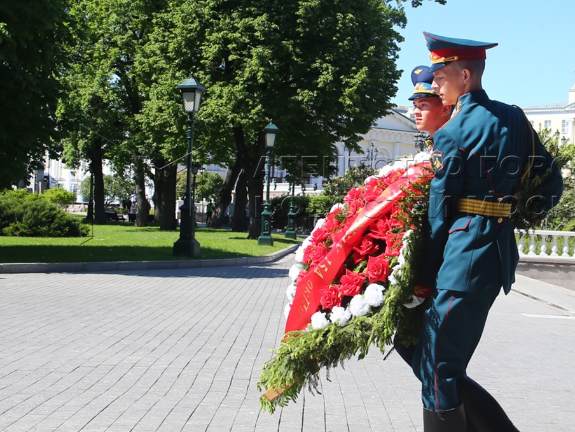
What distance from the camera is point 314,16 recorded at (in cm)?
3248

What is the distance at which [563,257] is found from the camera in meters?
21.5

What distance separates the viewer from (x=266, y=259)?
27.2 m

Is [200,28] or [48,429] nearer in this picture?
[48,429]

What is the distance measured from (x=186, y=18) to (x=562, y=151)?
13752mm

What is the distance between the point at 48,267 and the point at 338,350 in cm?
1621

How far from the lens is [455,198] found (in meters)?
4.17

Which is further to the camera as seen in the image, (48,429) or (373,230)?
(48,429)

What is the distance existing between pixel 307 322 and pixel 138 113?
1326 inches

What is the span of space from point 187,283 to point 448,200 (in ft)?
47.1

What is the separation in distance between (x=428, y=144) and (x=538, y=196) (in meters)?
0.68

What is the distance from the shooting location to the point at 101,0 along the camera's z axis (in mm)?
39056

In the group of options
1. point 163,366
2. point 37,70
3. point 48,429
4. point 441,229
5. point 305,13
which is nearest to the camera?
point 441,229

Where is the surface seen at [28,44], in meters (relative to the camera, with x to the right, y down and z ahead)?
(-5.26, -3.51, 20.15)

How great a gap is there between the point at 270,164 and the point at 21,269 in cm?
1701

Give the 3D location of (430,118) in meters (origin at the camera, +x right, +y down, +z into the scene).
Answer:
(0.71, -0.48, 4.70)

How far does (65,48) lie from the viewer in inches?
1073

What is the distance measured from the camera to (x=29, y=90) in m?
20.2

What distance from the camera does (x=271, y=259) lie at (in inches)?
1096

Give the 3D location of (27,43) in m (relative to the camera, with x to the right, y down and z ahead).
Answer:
(-5.25, -3.51, 20.02)

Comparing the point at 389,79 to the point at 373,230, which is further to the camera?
the point at 389,79

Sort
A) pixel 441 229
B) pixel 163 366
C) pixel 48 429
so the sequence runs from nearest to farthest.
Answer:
1. pixel 441 229
2. pixel 48 429
3. pixel 163 366

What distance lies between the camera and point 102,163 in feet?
155
